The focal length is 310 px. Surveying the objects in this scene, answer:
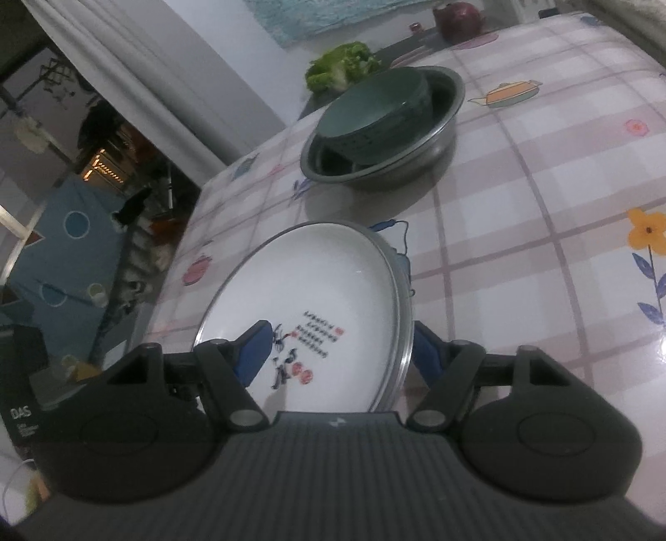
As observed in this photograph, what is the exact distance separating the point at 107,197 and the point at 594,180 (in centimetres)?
273.0

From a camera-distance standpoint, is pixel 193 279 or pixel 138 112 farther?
pixel 138 112

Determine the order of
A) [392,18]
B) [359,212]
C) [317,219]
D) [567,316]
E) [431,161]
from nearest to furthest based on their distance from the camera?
1. [567,316]
2. [431,161]
3. [359,212]
4. [317,219]
5. [392,18]

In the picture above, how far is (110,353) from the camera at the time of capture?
2.443ft

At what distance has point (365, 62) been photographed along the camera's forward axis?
547 millimetres

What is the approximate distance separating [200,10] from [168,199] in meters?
1.170

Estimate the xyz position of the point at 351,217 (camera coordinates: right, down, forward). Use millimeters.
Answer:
(12, -34, 278)

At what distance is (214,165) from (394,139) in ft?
5.148

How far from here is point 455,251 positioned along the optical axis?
19.5cm

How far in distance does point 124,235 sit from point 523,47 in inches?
103.47

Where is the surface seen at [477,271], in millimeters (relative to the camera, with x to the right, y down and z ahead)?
(86, 10, 177)

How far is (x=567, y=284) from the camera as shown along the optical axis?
13.6 centimetres

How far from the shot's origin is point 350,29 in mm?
1622

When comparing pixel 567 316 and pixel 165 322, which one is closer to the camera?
pixel 567 316

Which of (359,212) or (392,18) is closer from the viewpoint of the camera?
(359,212)

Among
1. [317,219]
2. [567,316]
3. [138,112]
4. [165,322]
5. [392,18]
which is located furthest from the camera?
[392,18]

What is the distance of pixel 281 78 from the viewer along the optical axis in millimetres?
1753

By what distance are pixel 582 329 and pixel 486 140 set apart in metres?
0.175

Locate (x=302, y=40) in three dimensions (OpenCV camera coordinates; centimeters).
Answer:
(-23.5, -144.1, 172.6)

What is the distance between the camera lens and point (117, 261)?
197.2cm

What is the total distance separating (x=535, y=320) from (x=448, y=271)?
0.067 meters

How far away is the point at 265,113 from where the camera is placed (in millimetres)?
1638

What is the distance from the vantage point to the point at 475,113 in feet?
0.842
